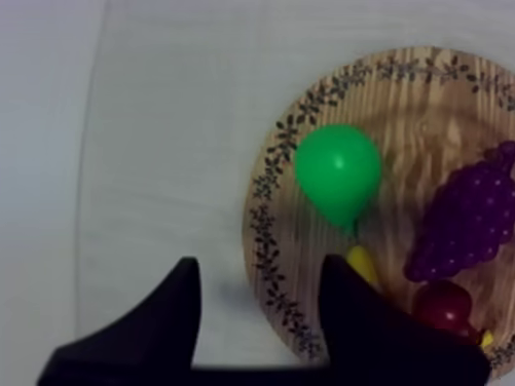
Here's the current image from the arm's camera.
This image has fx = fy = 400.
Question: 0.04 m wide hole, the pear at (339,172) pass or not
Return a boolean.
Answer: false

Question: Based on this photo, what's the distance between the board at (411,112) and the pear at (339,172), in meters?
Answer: About 0.099 m.

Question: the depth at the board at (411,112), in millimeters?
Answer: Maybe 333 mm.

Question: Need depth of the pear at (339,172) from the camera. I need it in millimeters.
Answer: That's 305 mm.

